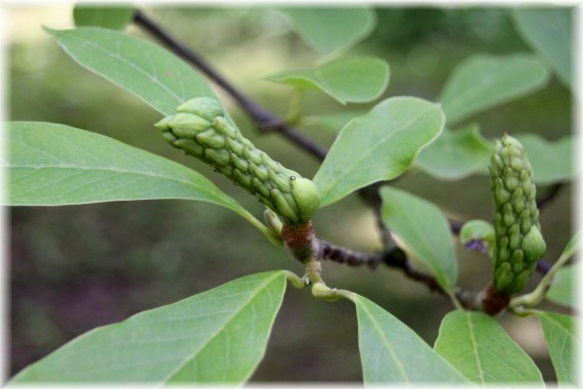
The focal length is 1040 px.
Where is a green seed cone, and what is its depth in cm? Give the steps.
Position in the image: (239, 159)
Opposite edges: (176, 114), (313, 212)
Span in the image = sqrt((313 - 176)^2 + (212 - 114)^2) = 168 px
Physical span: about 5.1 cm
Depth = focal length * physical span / span in the image = 1040 * 5.1 / 168 = 31.6 cm
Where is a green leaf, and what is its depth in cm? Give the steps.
Position in the image: (174, 341)
Opposite edges: (10, 382), (276, 312)
Span in the image = sqrt((276 - 10)^2 + (382 - 312)^2) = 275 px
Physical span: about 7.8 cm
Depth = focal length * physical span / span in the image = 1040 * 7.8 / 275 = 29.5 cm
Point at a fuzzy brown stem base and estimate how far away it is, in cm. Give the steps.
Position in the image: (300, 240)
Opposite edges: (293, 225), (307, 260)
Span in the image = sqrt((307 - 293)^2 + (260 - 225)^2) = 38 px
Physical span: about 1.2 cm
Depth = focal length * physical span / span in the image = 1040 * 1.2 / 38 = 32.8 cm
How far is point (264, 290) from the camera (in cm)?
31.8
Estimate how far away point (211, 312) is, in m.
0.31
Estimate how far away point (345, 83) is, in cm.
39.8
